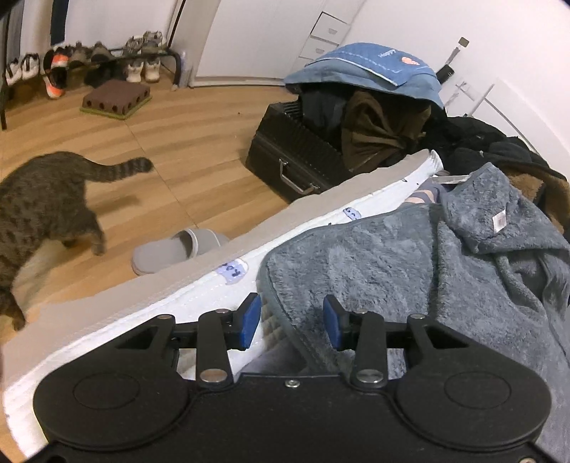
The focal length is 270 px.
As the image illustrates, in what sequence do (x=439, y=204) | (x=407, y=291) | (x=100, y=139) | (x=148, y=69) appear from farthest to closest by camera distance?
(x=148, y=69) → (x=100, y=139) → (x=439, y=204) → (x=407, y=291)

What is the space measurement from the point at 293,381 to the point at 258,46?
1.708 metres

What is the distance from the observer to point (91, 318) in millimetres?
128

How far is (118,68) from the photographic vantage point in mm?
965

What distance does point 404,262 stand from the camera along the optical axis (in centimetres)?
24.6

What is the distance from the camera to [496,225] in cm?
28.2

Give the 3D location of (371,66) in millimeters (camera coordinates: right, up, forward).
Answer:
(239, 498, 655)

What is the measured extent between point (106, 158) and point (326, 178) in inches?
30.91

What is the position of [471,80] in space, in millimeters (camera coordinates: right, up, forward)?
(1190, 1010, 1229)

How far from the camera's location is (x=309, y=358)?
0.153 m

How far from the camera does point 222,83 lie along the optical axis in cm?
138.1

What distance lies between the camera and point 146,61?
104.5 cm

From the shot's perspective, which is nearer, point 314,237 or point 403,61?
point 314,237

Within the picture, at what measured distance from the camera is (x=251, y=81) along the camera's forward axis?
1516mm

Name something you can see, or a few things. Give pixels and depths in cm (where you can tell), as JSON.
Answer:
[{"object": "fluffy grey-blue fleece garment", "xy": [409, 270], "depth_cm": 24.1}, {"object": "white label", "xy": [499, 220], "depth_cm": 28.4}, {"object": "tabby cat", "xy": [42, 203]}, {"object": "shoe rack", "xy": [89, 60]}, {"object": "grey slipper", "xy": [175, 249]}, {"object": "blue cloth", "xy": [367, 67], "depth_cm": 65.9}]

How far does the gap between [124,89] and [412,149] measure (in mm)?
1243

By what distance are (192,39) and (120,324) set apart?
60.58 inches

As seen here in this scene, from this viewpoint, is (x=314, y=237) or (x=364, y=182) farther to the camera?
(x=364, y=182)
